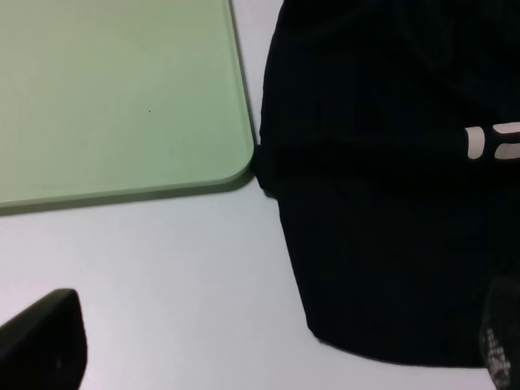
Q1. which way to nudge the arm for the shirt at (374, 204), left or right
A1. Going by the photo, right.

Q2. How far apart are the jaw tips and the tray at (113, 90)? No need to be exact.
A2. approx 0.38 metres

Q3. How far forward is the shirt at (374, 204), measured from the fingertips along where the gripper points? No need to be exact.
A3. Approximately 0.27 metres.

